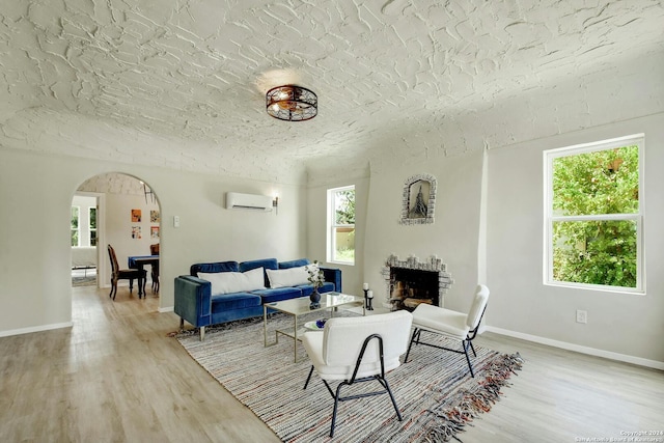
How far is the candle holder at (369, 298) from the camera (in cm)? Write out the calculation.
Edges: (369, 289), (369, 310)
True span ~ 30.8 cm
Span in pixels = 310 - 289 = 21 px
Focal length ~ 320 px
Depth = focal length * true span / span in pixels = 320 * 30.8 / 21 = 469.3 cm
